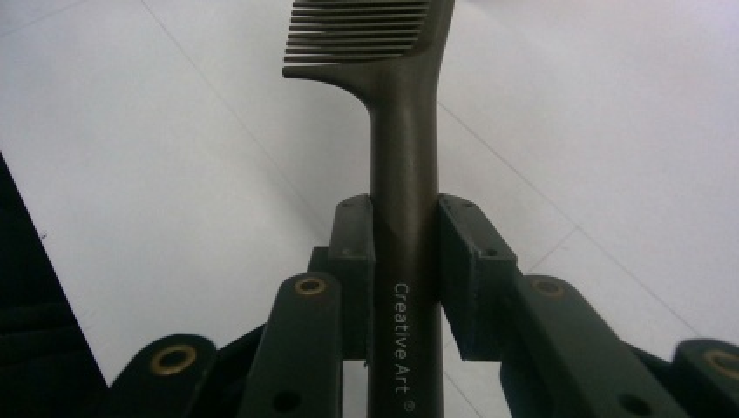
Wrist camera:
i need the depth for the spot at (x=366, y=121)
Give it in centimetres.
21 cm
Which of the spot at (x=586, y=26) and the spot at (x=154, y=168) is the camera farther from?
The spot at (x=586, y=26)
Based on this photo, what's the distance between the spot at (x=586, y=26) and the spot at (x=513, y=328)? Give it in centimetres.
24 cm
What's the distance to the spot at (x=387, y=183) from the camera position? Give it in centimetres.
9 cm
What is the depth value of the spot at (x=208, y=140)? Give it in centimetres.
20 cm
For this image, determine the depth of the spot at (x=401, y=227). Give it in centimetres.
9 cm
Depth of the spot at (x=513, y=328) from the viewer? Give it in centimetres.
7 cm
